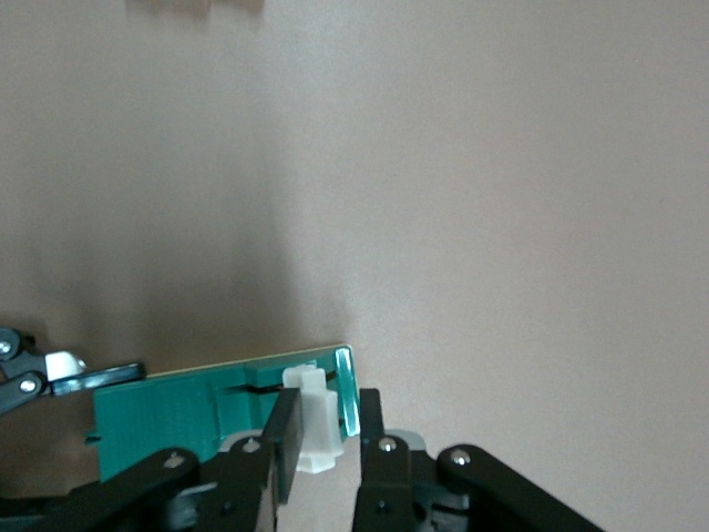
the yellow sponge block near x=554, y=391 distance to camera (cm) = Not in this picture.
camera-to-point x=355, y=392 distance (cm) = 20.9
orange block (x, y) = Not in this picture.
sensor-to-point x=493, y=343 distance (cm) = 25.0
